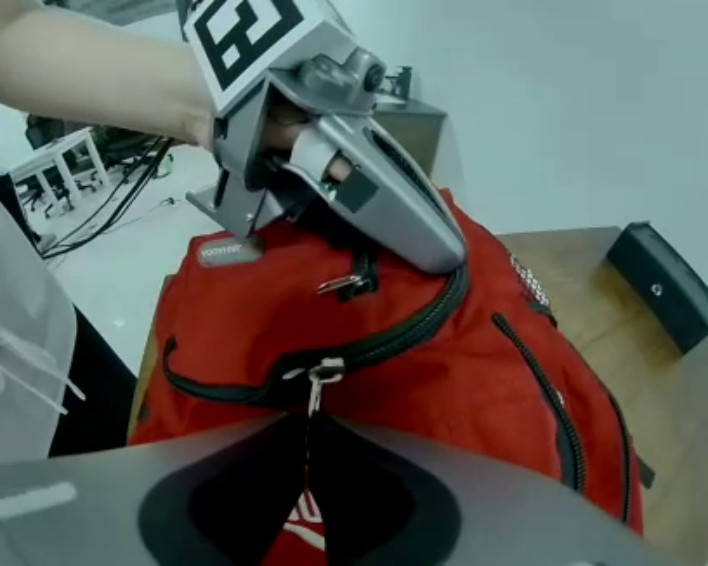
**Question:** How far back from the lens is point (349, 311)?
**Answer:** Close to 14.6 centimetres.

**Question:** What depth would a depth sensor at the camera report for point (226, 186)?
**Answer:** Close to 14.9 centimetres.

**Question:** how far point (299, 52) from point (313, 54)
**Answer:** roughly 1.0 centimetres

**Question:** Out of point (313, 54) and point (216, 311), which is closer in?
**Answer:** Pretty sure it's point (313, 54).

